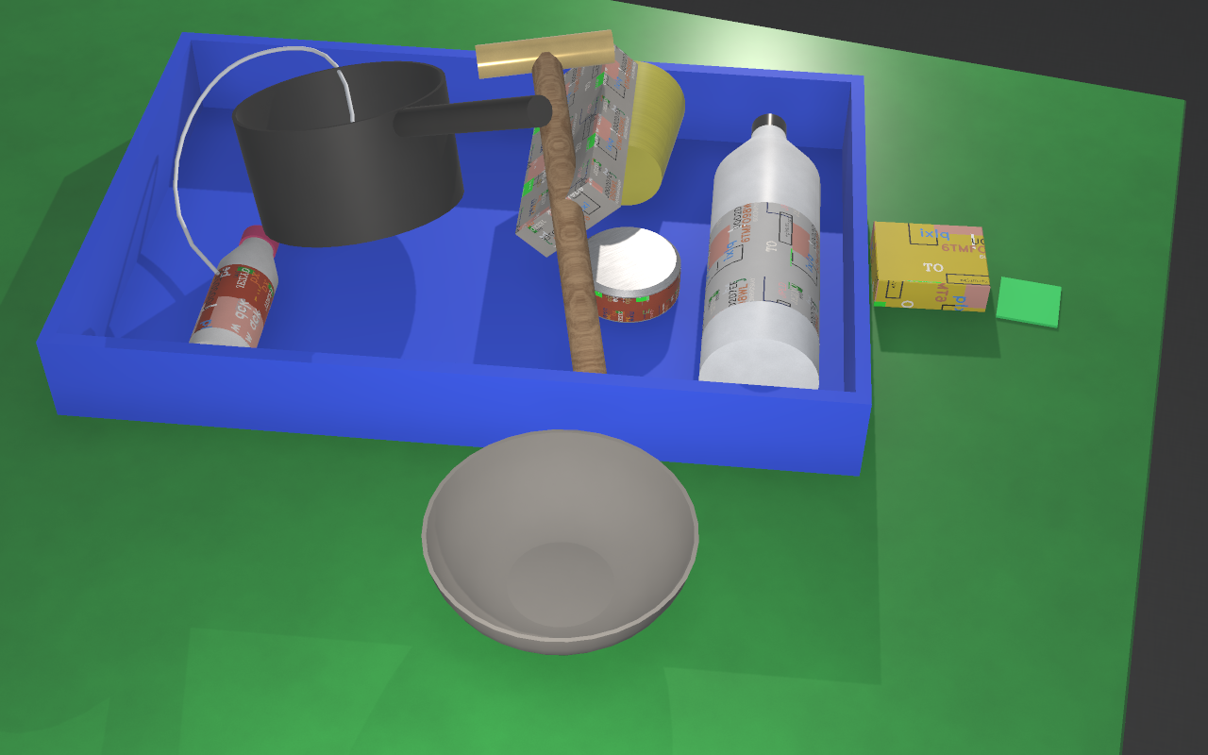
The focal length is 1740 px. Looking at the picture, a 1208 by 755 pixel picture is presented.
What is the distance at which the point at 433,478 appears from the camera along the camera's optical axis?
4.165ft

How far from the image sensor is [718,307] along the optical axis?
1292 mm

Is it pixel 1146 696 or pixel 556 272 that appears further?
pixel 1146 696

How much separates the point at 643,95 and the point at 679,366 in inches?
10.02

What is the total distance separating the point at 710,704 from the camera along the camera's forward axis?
3.716ft

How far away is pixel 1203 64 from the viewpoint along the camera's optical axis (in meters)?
3.144

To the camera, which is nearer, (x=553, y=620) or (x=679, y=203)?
(x=553, y=620)

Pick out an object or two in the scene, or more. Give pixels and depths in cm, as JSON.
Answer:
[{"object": "can", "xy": [633, 274], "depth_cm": 137.4}, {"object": "tile", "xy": [1029, 302], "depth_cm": 141.0}]

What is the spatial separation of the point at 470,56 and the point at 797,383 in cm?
45.6

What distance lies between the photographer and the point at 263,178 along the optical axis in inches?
52.73

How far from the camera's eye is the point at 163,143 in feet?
4.847

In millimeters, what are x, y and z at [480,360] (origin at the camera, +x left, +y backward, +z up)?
(96, -1353, 13)

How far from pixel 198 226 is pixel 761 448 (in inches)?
20.75

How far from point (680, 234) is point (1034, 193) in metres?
0.316

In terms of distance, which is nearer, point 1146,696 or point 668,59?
point 668,59

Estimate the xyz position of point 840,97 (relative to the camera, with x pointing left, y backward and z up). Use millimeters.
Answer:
(-205, -1512, 243)

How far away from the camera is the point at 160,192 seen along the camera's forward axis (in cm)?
148.0

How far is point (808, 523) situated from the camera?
4.079 ft
